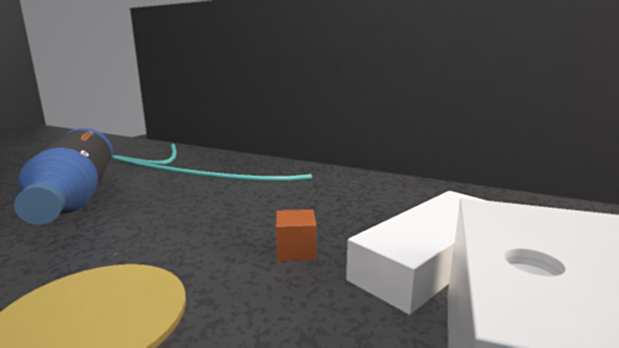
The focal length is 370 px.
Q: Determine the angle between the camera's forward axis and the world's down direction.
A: 73°
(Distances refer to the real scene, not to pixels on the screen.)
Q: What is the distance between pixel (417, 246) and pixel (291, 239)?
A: 0.085 m
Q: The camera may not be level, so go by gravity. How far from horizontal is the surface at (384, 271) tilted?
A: 90°
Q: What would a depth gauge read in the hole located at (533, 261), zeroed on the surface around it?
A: 0.007 m
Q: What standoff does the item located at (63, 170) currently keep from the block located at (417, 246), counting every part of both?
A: 0.225 m
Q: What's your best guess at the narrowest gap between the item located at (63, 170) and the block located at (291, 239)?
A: 0.169 m
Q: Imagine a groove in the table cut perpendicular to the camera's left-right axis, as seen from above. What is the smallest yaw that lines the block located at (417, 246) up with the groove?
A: 47°
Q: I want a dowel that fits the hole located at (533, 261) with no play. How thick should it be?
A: 0.020 m
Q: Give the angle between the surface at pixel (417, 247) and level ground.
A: 0°
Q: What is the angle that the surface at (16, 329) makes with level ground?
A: 0°
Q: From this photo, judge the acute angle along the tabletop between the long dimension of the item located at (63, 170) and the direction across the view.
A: 70°
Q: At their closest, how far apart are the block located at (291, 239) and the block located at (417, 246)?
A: 0.031 m
